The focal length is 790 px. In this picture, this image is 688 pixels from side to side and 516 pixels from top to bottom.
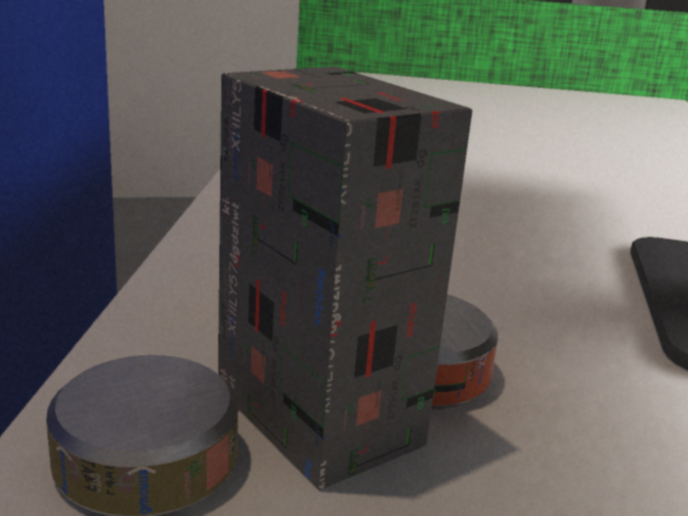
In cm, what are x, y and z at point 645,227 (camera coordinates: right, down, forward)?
(27.4, -2.7, 72.6)

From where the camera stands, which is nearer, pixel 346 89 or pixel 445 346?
pixel 346 89

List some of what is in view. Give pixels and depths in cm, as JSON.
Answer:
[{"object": "can", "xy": [142, 435], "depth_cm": 33.2}, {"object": "box", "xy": [336, 260], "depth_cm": 31.6}]

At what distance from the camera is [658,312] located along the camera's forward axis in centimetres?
54.0

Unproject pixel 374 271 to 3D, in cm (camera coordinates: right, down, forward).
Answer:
(1.3, 0.6, 33.1)

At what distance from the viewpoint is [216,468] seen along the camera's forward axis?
34.6 cm

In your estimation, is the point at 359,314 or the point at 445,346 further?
the point at 445,346

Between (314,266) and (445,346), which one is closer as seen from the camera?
(314,266)

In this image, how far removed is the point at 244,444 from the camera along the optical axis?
38.8 centimetres

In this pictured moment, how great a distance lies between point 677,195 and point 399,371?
573mm

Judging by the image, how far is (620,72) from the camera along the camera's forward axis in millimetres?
1312

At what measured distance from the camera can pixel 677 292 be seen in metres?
0.573

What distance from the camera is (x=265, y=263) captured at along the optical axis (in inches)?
14.28

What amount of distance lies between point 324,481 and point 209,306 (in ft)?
0.629

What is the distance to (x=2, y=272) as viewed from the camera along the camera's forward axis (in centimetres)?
109.7

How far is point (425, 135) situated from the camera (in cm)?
32.0

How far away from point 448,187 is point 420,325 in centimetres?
6.5

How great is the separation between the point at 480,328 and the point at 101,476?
220 mm
